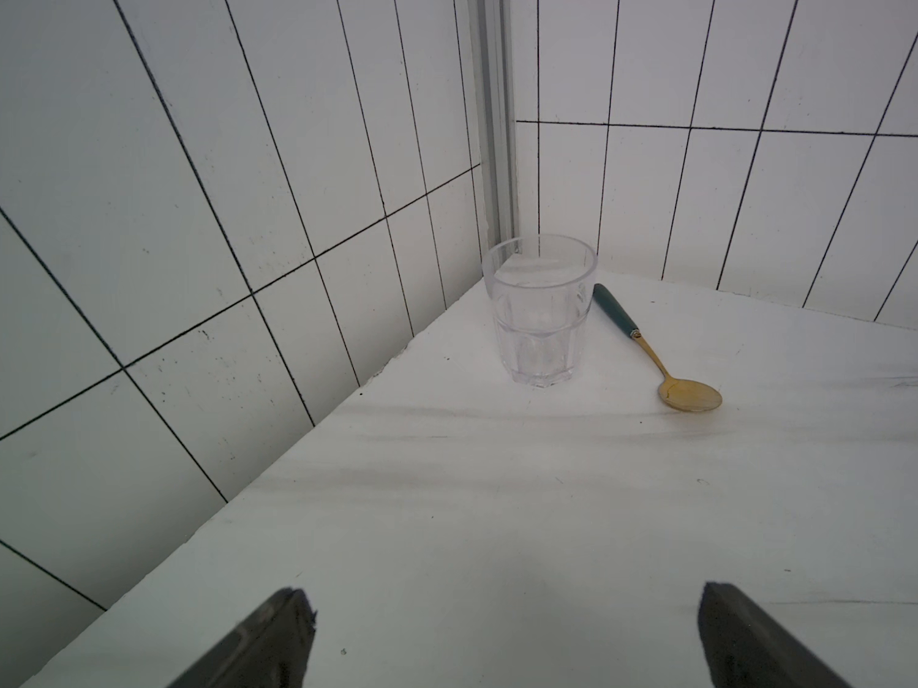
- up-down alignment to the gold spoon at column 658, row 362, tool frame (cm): 5.7 down
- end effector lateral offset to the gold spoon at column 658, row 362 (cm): 13.4 to the right
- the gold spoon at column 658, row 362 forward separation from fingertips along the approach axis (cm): 23.3
